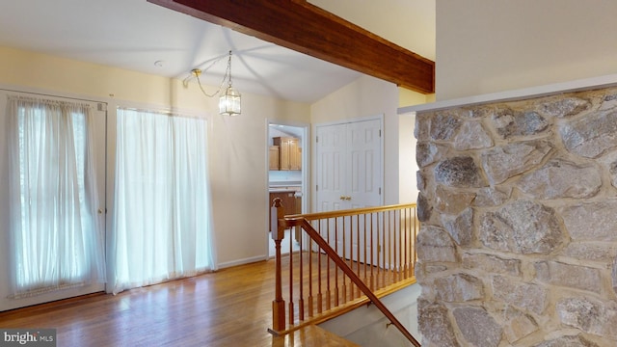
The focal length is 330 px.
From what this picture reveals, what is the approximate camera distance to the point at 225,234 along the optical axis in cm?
446

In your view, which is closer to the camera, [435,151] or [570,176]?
[570,176]

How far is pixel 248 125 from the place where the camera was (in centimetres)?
471

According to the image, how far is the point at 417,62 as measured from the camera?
4133 mm

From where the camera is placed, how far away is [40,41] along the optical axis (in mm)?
2992

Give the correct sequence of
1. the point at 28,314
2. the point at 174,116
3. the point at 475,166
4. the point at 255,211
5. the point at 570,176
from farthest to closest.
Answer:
1. the point at 255,211
2. the point at 174,116
3. the point at 28,314
4. the point at 475,166
5. the point at 570,176

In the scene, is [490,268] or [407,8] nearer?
[490,268]

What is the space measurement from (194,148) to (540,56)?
142 inches

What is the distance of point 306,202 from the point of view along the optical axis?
213 inches

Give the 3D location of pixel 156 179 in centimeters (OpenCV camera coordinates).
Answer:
(-175, 7, 384)

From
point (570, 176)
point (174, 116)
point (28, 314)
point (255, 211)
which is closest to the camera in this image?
point (570, 176)

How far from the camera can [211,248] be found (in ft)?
13.9

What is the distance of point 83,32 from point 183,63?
0.95m

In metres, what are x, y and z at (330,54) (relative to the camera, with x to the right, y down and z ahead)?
(0.20, -1.09, 3.06)

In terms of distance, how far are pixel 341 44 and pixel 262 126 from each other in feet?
6.67

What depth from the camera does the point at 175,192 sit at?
3.97 m

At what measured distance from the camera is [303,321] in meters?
2.79

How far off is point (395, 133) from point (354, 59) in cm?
141

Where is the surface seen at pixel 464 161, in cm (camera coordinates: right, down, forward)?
(77, -6, 166)

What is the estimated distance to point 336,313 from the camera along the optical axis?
302 centimetres

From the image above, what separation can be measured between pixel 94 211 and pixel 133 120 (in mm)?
1045

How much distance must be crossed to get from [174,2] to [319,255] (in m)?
2.20
